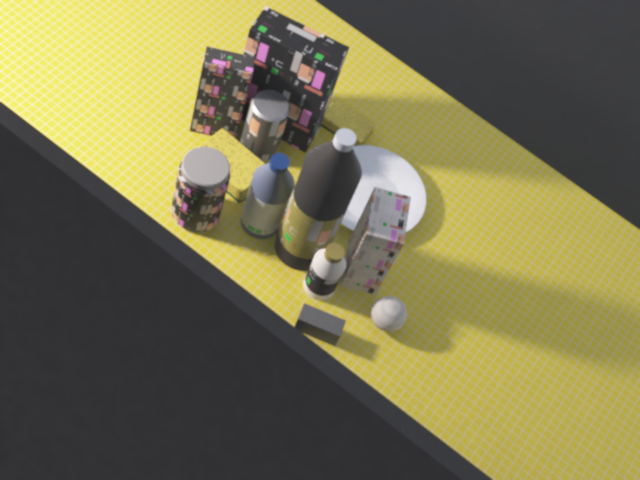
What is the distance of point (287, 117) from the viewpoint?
174.5 cm

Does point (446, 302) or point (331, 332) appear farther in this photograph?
point (446, 302)

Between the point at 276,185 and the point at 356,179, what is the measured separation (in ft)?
0.482

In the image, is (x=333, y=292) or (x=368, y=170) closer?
(x=333, y=292)

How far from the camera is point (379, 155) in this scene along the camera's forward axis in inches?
73.52

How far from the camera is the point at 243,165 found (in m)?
1.767

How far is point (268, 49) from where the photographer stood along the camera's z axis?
169.2 centimetres

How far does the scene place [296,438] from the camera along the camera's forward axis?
1.121m

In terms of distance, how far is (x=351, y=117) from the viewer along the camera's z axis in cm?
188.6

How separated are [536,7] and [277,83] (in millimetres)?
1743

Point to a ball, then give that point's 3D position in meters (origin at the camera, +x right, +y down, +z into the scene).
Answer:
(388, 314), at (0.108, 0.117, 1.661)

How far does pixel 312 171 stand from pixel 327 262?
6.63 inches

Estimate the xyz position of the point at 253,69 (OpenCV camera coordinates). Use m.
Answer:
(-0.110, -0.282, 1.743)

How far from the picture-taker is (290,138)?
6.037 feet

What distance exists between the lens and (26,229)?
3.897ft

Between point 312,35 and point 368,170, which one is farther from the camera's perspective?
point 368,170

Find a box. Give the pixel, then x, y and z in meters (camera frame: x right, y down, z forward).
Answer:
(376, 240), at (0.086, 0.001, 1.602)

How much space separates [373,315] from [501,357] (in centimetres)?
23.0

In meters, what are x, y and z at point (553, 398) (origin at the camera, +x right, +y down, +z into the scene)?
(0.379, 0.257, 1.710)
